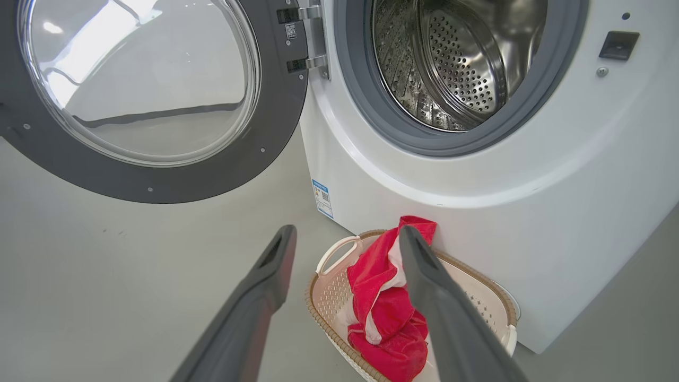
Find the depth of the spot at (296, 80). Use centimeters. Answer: 46 cm
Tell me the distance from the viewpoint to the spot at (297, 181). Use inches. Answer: 37 in
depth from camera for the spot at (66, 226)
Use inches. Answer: 34 in
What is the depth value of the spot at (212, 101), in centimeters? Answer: 41 cm
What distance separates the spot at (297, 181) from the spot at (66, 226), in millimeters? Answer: 813 mm
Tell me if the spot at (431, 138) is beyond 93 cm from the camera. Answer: no
